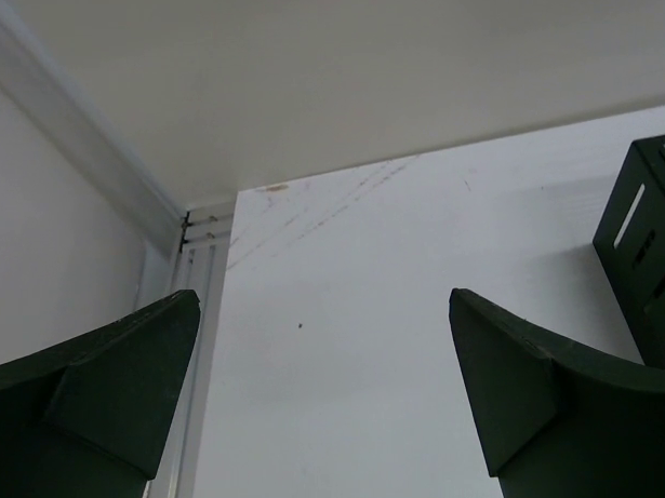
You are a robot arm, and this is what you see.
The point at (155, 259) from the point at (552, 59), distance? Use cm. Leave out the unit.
57.7
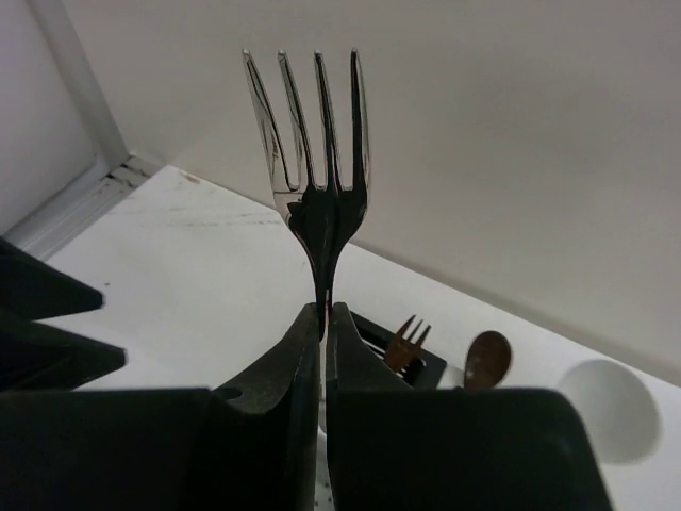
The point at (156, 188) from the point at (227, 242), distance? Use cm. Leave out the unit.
15.8
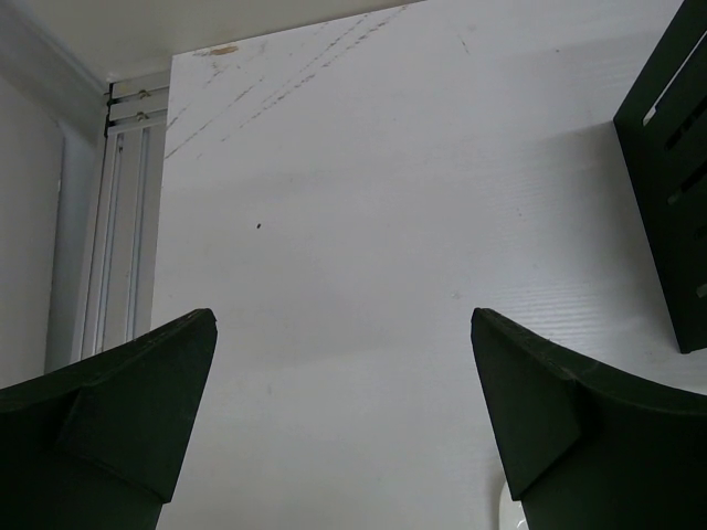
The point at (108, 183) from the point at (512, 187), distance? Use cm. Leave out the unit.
38.2
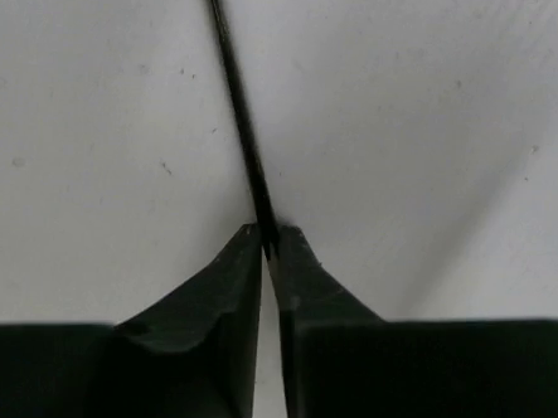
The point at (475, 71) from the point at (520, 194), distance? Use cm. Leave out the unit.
3.9
